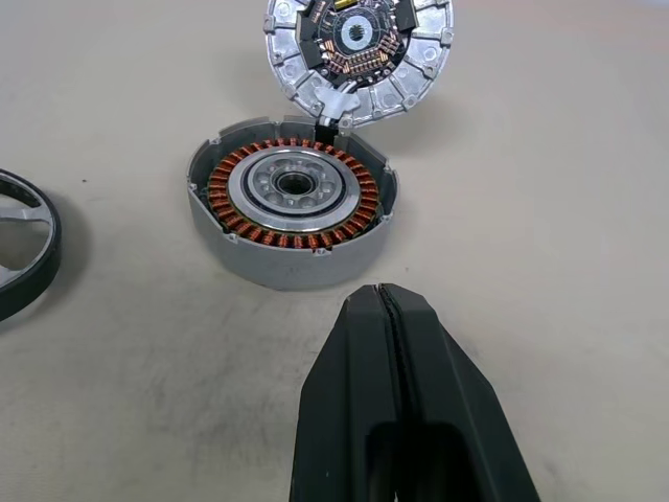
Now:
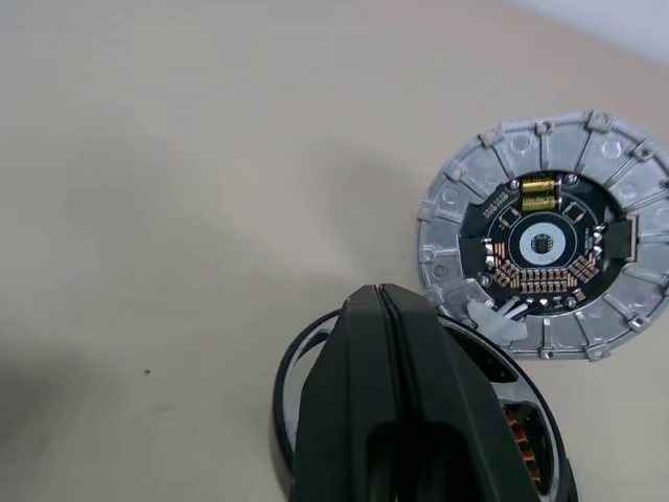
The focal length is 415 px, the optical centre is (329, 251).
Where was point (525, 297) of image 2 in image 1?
[355, 78]
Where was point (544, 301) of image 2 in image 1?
[369, 78]
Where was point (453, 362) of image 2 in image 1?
on the gripper
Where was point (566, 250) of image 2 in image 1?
[373, 33]
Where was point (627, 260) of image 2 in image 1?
[413, 27]
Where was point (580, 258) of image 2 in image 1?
[385, 37]
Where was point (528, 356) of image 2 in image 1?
[366, 121]
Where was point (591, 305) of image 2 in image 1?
[398, 69]
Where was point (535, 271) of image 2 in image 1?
[357, 55]
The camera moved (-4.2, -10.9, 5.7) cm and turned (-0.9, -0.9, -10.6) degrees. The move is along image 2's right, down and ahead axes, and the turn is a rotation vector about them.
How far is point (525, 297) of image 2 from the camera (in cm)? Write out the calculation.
Match in image 1: (355, 78)
Lens distortion: small
With the camera's turn undone = (355, 78) rotated by (0.9, 0.9, 10.6) degrees = (394, 78)
Parallax in y = 78 − 297 = -219 px
Pixels from centre = 78 − 251 = -173 px
Depth = (focal length × move down − pixels from centre × move ahead) / parallax = (415 × (-10.9) − (-173) × 5.7) / (-219) = (-4523.5 − (-986.1)) / (-219) = -3537.4 / (-219) = 16.2 cm
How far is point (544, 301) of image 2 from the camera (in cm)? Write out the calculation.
Match in image 1: (369, 78)
Lens distortion: small
With the camera's turn undone = (369, 78) rotated by (0.9, 0.9, 10.6) degrees = (408, 81)
Parallax in y = 81 − 301 = -220 px
Pixels from centre = 81 − 251 = -170 px
Depth = (focal length × move down − pixels from centre × move ahead) / parallax = (415 × (-10.9) − (-170) × 5.7) / (-220) = (-4523.5 − (-969)) / (-220) = -3554.5 / (-220) = 16.2 cm
